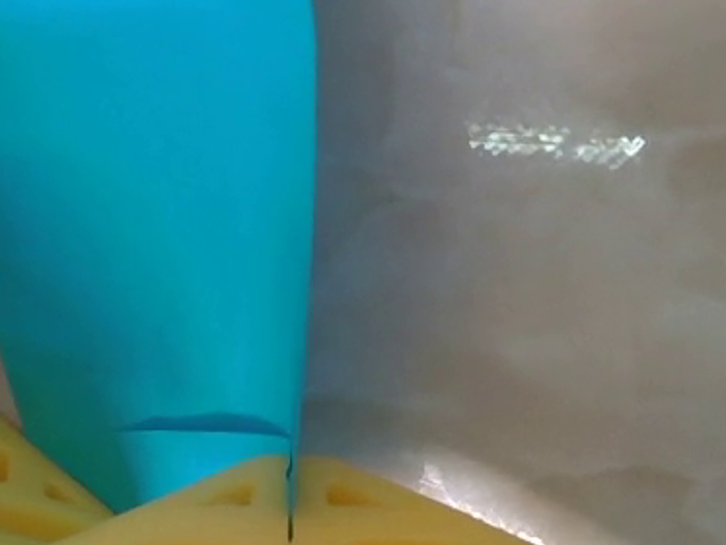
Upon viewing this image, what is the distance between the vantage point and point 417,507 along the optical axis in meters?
0.079

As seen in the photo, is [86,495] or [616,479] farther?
[86,495]

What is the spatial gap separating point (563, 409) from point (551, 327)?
0.011 metres

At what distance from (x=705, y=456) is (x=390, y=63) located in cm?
6.2

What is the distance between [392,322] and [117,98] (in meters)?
0.053

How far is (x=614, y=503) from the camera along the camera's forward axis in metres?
0.101

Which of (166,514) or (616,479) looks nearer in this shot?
(166,514)

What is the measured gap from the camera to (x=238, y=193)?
108 mm

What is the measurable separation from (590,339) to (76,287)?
0.079 m

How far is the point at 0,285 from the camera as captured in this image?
0.429 ft

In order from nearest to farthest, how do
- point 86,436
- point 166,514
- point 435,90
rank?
point 166,514 → point 435,90 → point 86,436

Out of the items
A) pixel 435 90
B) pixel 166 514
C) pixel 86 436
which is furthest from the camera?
pixel 86 436

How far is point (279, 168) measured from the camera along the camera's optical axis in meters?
0.105

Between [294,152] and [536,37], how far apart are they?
0.035 metres

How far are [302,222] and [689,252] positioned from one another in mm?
49

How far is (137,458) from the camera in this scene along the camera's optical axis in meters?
0.125

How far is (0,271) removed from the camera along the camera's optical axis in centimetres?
13.0

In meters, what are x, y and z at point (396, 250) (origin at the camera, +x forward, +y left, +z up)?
(0.106, -0.004, 0.003)

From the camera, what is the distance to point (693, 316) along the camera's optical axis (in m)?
0.094

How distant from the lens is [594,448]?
10.1 cm

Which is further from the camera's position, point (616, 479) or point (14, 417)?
point (14, 417)

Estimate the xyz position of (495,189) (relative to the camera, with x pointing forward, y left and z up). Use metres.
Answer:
(0.099, -0.017, 0.011)

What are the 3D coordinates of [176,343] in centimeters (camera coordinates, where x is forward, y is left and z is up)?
(11.8, 2.9, -1.1)
